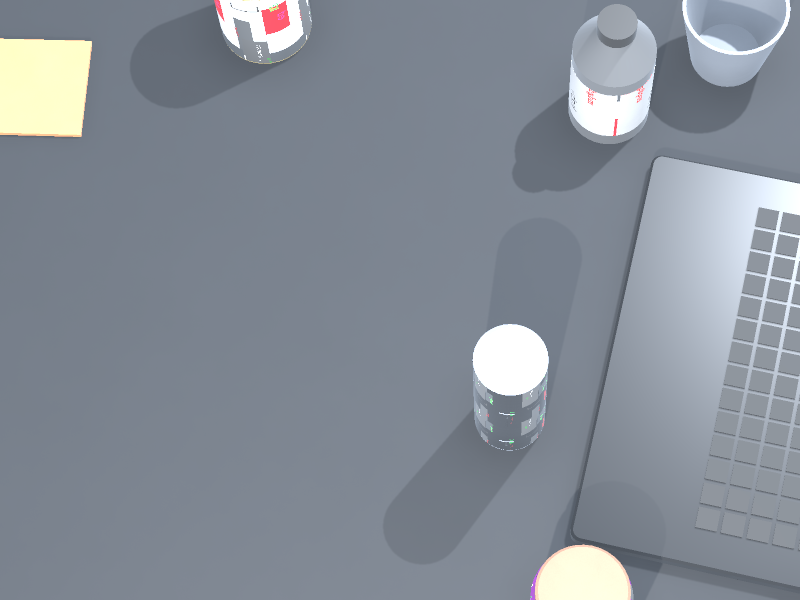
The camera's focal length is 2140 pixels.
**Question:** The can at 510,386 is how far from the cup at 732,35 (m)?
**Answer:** 0.41 m

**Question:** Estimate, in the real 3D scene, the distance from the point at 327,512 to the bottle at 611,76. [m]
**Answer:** 0.39 m

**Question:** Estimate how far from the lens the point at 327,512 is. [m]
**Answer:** 1.59 m

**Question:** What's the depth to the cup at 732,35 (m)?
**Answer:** 1.72 m

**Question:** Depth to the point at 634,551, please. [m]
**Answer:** 1.56 m

